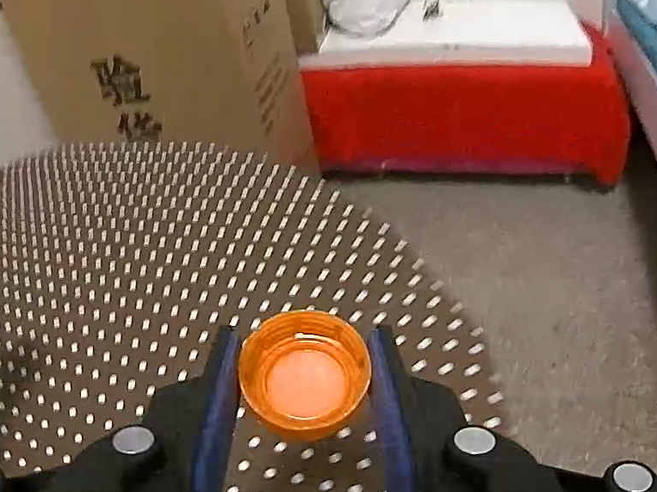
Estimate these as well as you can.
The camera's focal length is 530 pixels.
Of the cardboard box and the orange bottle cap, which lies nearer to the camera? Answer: the orange bottle cap
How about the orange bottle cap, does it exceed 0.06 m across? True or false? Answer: false
